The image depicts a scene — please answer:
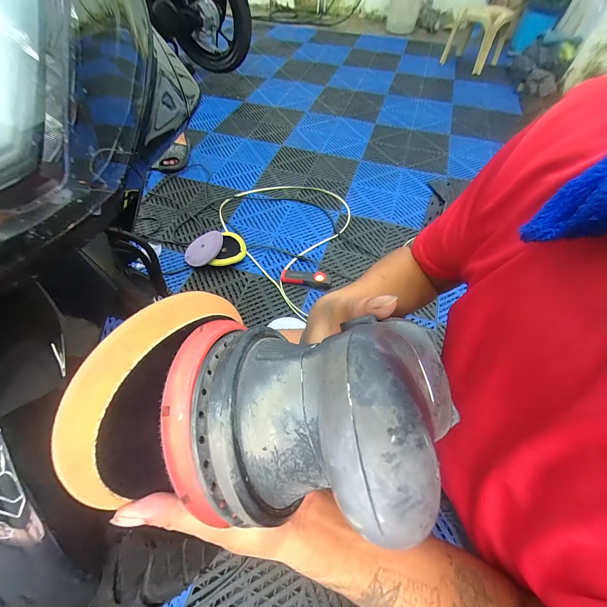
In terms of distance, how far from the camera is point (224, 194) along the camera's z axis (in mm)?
1128

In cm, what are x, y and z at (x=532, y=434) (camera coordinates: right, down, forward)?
(15.7, 9.0, 18.7)

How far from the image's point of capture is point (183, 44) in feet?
4.663

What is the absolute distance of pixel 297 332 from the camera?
1.636 feet

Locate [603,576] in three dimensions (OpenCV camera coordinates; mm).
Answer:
(154, 141, 140)

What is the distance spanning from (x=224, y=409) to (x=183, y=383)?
0.032 metres

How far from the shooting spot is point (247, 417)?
125 millimetres

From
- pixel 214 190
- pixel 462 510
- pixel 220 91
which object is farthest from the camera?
pixel 220 91

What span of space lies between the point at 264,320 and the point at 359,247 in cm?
44.2

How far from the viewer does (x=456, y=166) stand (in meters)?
1.254

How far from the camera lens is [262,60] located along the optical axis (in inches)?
57.17

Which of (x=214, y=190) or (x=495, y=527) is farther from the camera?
(x=214, y=190)

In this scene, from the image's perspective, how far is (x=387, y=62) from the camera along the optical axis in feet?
5.859

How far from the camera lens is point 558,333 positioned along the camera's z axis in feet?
0.568

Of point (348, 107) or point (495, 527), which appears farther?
point (348, 107)

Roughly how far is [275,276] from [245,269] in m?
0.108

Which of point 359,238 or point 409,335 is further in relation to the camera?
point 359,238

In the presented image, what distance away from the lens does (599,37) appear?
1.470 m

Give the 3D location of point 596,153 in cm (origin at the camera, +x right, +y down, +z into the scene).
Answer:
(17.8, -9.1, 16.6)

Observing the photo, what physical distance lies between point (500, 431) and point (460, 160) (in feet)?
4.727

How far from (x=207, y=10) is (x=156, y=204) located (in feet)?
3.068

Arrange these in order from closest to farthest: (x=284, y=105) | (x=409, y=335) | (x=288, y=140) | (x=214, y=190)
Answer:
(x=409, y=335), (x=214, y=190), (x=288, y=140), (x=284, y=105)

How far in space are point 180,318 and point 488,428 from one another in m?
0.258
